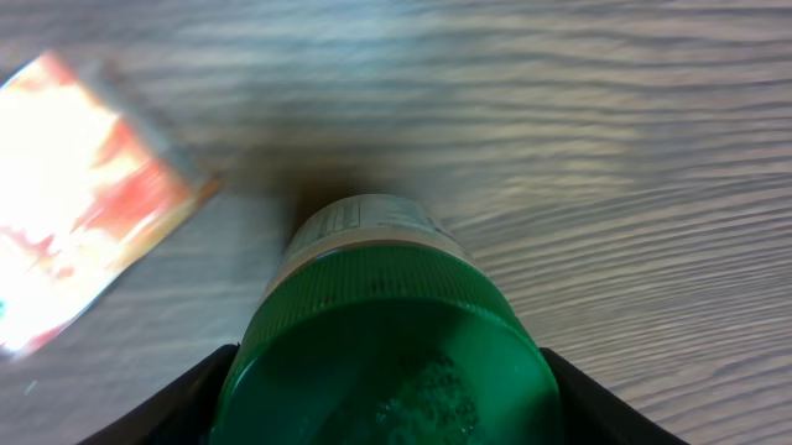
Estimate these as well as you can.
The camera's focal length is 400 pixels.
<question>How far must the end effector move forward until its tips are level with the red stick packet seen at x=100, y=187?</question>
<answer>Counting only the direction the gripper points, the red stick packet seen at x=100, y=187 is ahead of the jaw tips by 3.0 cm.</answer>
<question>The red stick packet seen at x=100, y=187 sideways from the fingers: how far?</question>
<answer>In the left-right direction, the red stick packet seen at x=100, y=187 is displaced from the claw by 8.0 cm to the left.</answer>
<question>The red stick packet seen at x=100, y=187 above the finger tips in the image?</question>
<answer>Yes.</answer>
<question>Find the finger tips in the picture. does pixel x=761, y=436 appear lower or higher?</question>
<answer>Pixel x=761, y=436 is lower in the picture.</answer>
